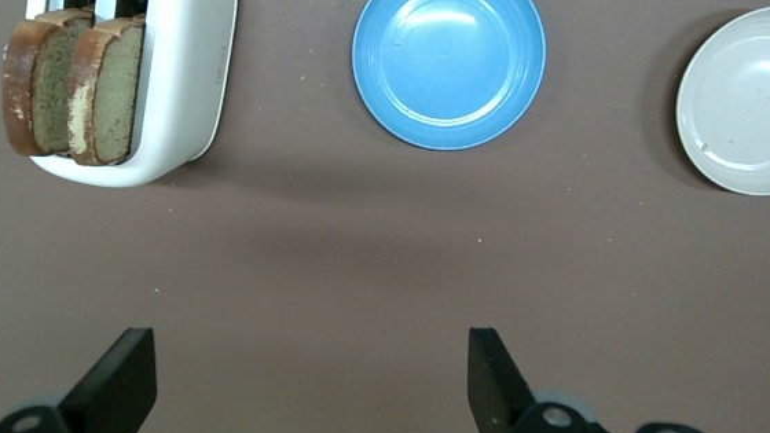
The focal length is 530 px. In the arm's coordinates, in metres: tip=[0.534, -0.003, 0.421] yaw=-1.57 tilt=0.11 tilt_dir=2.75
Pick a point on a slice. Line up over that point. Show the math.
Slice: pixel (41, 46)
Going straight down, the gripper lands at: (354, 121)
Offset right in the picture ≈ -0.202 m
Offset up in the picture ≈ 0.090 m
Picture right, in the arm's axes = (cos(yaw), sin(yaw)) = (cos(-1.57), sin(-1.57)) = (0.001, -1.000)
Picture up, in the arm's axes = (-sin(yaw), cos(yaw)) = (1.000, 0.001)
Move = offset right × picture right + offset up × picture up = -0.202 × (0.001, -1.000) + 0.090 × (1.000, 0.001) = (0.090, 0.202) m
Goal = tip + move = (0.534, -0.003) + (0.090, 0.202) = (0.624, 0.199) m
Distance to move = √(0.090² + 0.202²) = 0.221 m
Lined up before the move (within 0.02 m)? 0.221 ≥ 0.02, so no
